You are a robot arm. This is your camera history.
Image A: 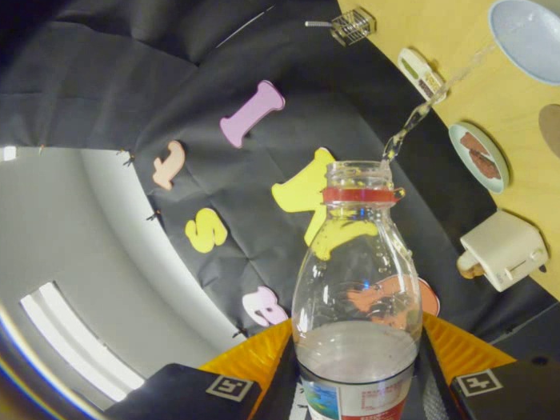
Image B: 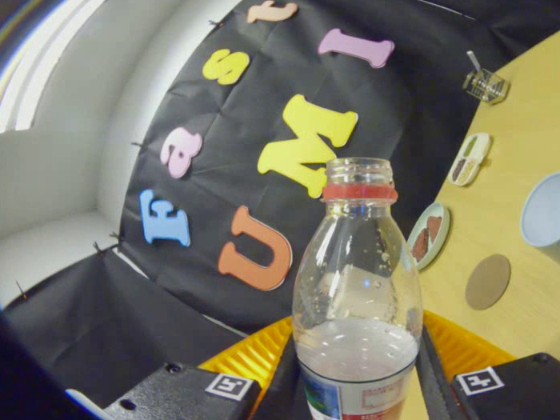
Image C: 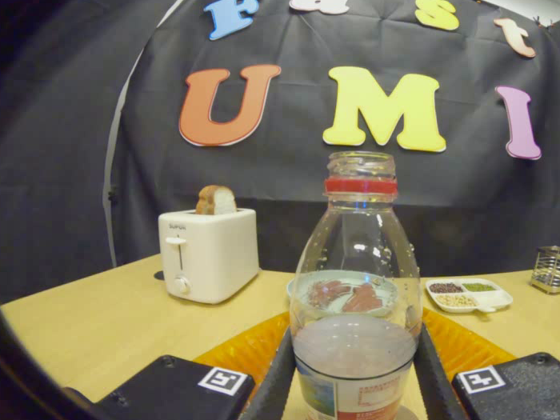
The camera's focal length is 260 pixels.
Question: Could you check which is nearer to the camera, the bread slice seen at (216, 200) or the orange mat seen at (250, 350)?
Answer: The orange mat.

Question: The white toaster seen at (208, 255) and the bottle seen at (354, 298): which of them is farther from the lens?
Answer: The white toaster.

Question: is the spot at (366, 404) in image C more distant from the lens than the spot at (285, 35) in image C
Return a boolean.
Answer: False

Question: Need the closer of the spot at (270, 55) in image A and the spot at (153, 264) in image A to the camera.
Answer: The spot at (270, 55) in image A.

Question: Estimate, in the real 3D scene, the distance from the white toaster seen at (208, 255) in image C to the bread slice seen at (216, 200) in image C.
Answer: Roughly 131 millimetres.

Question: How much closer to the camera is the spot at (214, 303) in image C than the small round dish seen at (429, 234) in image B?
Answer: 146 millimetres.

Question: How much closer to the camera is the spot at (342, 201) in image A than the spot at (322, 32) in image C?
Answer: 561 millimetres.

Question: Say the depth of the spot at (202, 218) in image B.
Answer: Roughly 1076 millimetres.

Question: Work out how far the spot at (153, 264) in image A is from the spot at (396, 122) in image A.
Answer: Roughly 1690 millimetres.

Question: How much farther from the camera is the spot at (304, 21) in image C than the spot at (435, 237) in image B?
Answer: 198 millimetres.

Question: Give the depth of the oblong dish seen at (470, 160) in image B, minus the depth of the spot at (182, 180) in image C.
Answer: -190 millimetres.

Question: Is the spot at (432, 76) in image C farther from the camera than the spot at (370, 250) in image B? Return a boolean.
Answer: True

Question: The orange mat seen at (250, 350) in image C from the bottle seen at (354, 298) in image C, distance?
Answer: Roughly 58 millimetres.

